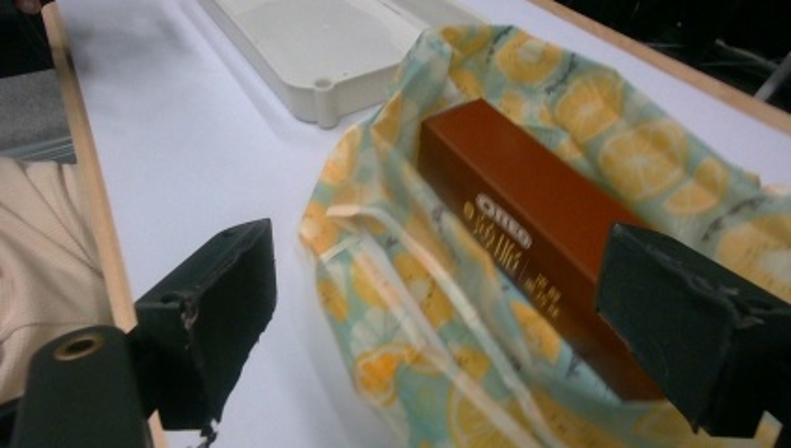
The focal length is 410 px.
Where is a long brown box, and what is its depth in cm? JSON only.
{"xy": [536, 213], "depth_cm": 20.2}
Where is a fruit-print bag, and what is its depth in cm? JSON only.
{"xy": [469, 374], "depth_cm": 18.8}
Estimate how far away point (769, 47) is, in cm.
153.4
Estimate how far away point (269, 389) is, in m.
0.20
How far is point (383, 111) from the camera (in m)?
0.21
